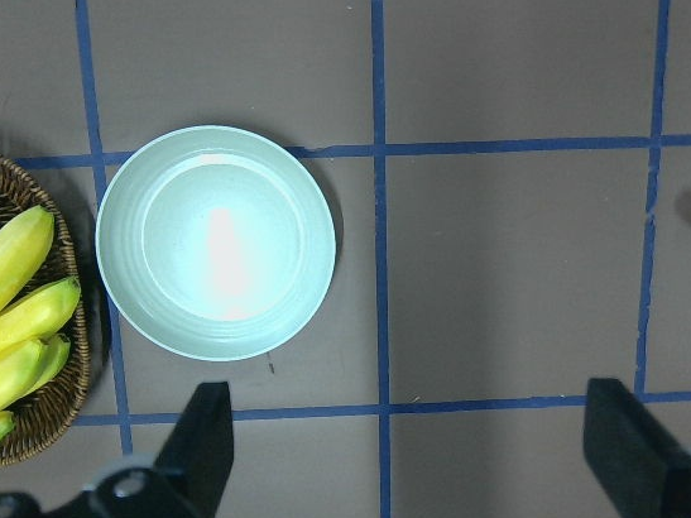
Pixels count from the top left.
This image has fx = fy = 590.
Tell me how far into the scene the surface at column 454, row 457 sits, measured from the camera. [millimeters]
554 mm from the camera.

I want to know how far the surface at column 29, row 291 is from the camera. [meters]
Around 0.512 m.

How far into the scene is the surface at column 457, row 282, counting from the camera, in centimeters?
It's 52.1 cm away.

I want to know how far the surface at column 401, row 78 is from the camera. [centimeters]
Maybe 48.8 cm.

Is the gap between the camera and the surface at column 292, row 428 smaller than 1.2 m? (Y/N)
Y

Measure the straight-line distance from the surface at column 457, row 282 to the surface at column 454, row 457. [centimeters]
I'd say 16.9 cm.

